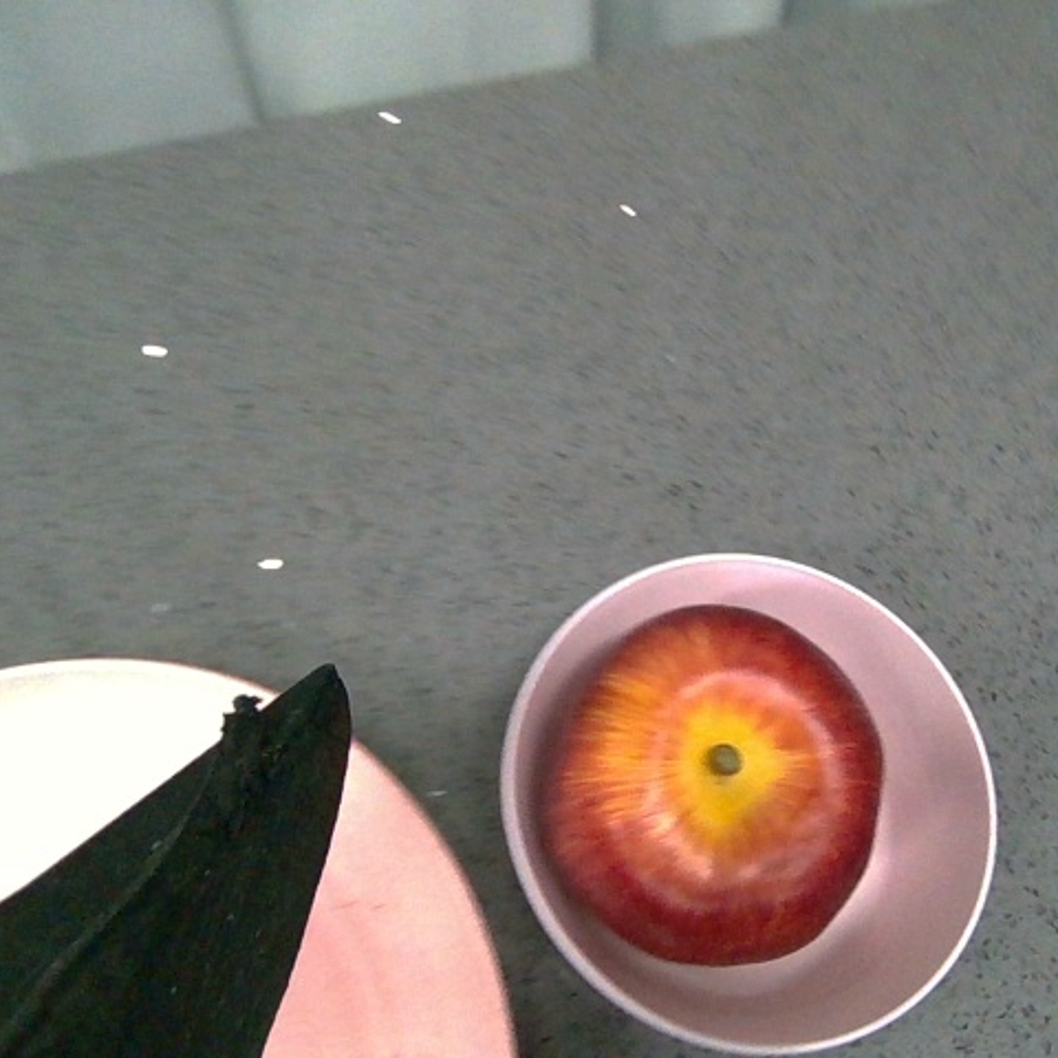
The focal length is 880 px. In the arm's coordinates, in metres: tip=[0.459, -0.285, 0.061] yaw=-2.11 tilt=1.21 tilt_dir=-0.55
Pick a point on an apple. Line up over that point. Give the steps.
Apple: at (713, 781)
Spot straight below the gripper: (650, 952)
Offset right in the picture: about 0.013 m
Offset up in the picture: about 0.030 m
Picture right, in the arm's axes = (cos(yaw), sin(yaw)) = (cos(-2.11), sin(-2.11)) = (-0.513, -0.858)
Picture up, in the arm's axes = (-sin(yaw), cos(yaw)) = (0.858, -0.513)
Move = offset right * picture right + offset up * picture up = 0.013 * (-0.513, -0.858) + 0.030 * (0.858, -0.513) = (0.019, -0.027) m
Target = tip + move = (0.459, -0.285) + (0.019, -0.027) = (0.478, -0.312) m
Length of the move = sqrt(0.019^2 + (-0.027)^2) = 0.033 m
Already lined up (within 0.02 m)? 0.033 >= 0.02, so no
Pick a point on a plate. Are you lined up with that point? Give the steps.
Plate: at (51, 838)
Spot straight below the gripper: (650, 952)
Offset right in the picture: about -0.152 m
Offset up in the picture: about 0.034 m
Picture right, in the arm's axes = (cos(yaw), sin(yaw)) = (cos(-2.11), sin(-2.11)) = (-0.513, -0.858)
Picture up, in the arm's axes = (-sin(yaw), cos(yaw)) = (0.858, -0.513)
Move = offset right * picture right + offset up * picture up = -0.152 * (-0.513, -0.858) + 0.034 * (0.858, -0.513) = (0.107, 0.113) m
Target = tip + move = (0.459, -0.285) + (0.107, 0.113) = (0.566, -0.172) m
Length of the move = sqrt(0.107^2 + 0.113^2) = 0.156 m
Lined up (within 0.02 m)? 0.156 >= 0.02, so no
